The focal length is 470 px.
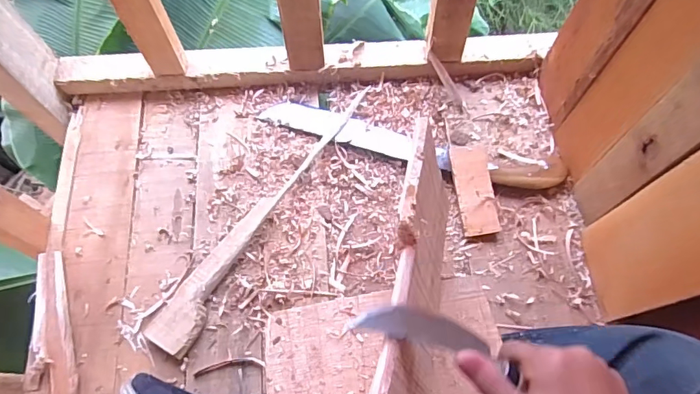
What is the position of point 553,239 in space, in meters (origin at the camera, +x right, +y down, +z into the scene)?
(0.266, 0.056, 0.614)

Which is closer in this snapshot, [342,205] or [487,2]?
[342,205]

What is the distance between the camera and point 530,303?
58.0cm

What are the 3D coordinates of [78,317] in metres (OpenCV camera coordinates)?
(-0.338, 0.151, 0.583)

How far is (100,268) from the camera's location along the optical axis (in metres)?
0.606

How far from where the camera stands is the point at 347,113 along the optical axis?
0.688 meters

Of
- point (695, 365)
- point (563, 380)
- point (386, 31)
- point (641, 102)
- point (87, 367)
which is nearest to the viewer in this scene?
point (563, 380)

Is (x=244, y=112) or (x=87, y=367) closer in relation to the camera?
(x=87, y=367)

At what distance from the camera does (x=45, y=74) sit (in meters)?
0.654

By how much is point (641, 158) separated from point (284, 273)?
0.432m

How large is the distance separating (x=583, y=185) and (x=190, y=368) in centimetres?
54.4

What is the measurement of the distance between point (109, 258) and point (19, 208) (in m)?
0.118

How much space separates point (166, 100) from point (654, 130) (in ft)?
2.065

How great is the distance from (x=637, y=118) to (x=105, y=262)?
2.144 feet

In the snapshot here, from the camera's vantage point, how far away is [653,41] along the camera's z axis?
0.457 m

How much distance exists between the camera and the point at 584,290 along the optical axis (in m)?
0.584

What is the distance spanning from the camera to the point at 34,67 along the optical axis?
0.628 meters

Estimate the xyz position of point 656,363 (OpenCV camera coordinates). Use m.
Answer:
(0.235, 0.127, 0.358)

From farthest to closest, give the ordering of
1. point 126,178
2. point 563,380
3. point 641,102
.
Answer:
point 126,178
point 641,102
point 563,380

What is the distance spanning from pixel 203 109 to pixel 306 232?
0.822ft

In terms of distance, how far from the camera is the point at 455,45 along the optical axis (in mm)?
664

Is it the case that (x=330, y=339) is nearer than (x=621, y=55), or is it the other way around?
(x=330, y=339)

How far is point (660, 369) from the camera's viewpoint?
0.354 metres
